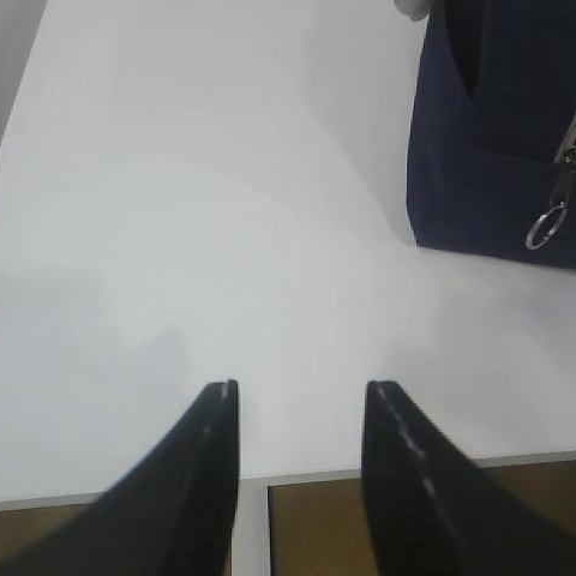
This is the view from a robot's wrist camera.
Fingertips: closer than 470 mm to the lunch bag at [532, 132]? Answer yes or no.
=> Yes
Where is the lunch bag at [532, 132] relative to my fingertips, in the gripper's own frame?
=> Right 127 mm, up 26 mm and forward 225 mm
